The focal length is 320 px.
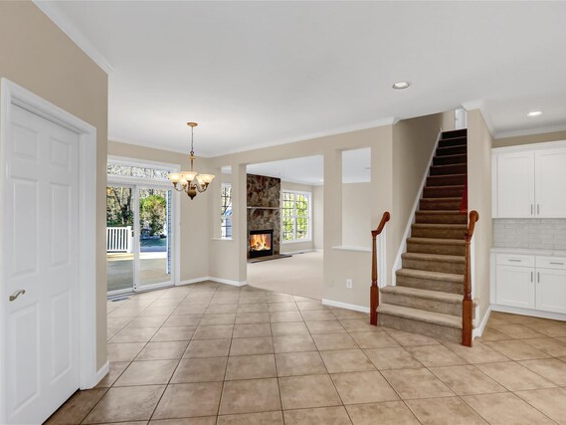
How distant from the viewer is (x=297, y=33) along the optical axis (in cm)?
226

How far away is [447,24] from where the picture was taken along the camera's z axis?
82.8 inches

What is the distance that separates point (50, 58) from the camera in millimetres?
2078

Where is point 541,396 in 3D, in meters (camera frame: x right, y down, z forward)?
(1.98, 1.41, 2.33)

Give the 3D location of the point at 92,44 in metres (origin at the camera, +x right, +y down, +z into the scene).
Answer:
(-1.43, -1.26, 2.45)

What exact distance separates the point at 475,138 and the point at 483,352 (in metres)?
2.34

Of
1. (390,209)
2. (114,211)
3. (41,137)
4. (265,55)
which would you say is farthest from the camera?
(114,211)

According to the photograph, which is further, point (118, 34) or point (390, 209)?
point (390, 209)

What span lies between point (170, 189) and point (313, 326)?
12.6ft

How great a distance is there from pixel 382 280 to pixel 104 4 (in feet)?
13.0

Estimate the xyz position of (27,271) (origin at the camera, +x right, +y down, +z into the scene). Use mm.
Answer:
(-1547, 357, 1998)

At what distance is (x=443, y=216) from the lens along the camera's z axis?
4714 mm

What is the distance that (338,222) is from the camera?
472cm

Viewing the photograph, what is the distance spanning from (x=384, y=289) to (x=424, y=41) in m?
2.89

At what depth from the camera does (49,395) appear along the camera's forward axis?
221 centimetres

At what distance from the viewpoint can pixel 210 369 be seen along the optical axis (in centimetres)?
288

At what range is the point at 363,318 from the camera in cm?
415

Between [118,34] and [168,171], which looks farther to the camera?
[168,171]

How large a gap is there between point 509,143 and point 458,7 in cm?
373

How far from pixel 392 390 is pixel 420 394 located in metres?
0.21

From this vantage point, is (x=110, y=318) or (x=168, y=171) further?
(x=168, y=171)

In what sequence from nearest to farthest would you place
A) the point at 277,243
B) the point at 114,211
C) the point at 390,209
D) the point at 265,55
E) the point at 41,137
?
the point at 41,137 < the point at 265,55 < the point at 390,209 < the point at 114,211 < the point at 277,243

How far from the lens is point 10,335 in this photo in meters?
1.85
